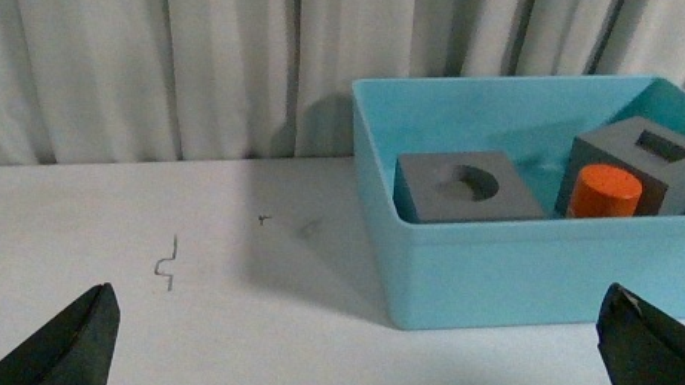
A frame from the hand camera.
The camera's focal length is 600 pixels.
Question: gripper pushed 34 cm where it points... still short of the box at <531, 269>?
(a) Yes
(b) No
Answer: (b)

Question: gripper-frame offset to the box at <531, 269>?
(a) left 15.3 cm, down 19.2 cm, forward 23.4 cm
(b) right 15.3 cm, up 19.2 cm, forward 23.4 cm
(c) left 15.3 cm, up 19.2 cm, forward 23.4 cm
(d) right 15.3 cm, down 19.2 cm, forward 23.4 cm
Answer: (d)

